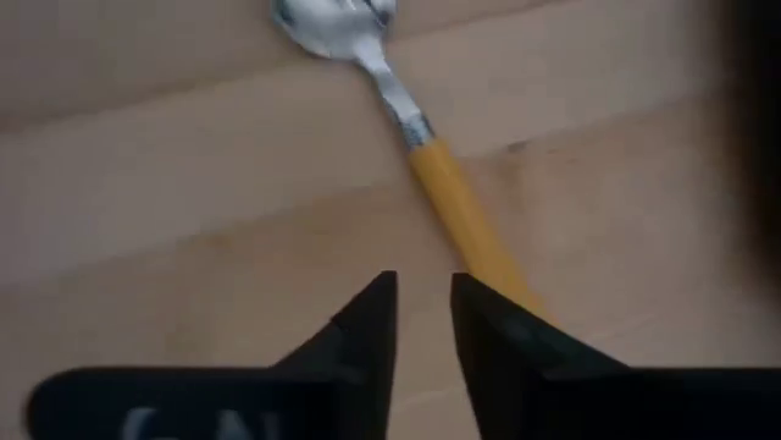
Input: Check whether the end effector's approach axis comes within 2 centimeters of the spoon at (415, 135). Answer yes or no.
Output: no
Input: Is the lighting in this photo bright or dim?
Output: Fairly dim
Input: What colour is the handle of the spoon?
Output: The handle is yellow-orange.
Input: How far ahead along the tool axis is the spoon at (415, 135) from the TCP in centimeters?
Output: 5.8 centimeters
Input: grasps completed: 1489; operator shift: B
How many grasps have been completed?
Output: 1489 grasps
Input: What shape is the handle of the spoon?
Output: The handle is long, straight and narrow.
